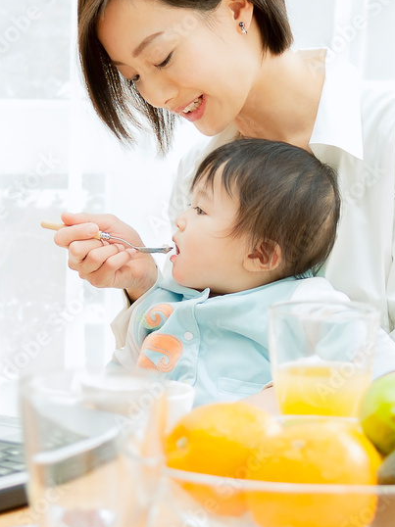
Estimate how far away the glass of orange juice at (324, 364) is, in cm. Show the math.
Endpoints: (324, 300), (324, 415)
Actual size ≈ 9.4 cm
Size in pixels = 415 - 300 = 115 px
Focal length ≈ 880 px
Distance = focal length · actual size / size in pixels = 880 · 9.4 / 115 = 71.9 cm
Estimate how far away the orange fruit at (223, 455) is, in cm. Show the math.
Endpoints: (223, 402), (223, 514)
Actual size ≈ 7.7 cm
Size in pixels = 514 - 402 = 112 px
Distance = focal length · actual size / size in pixels = 880 · 7.7 / 112 = 60.5 cm
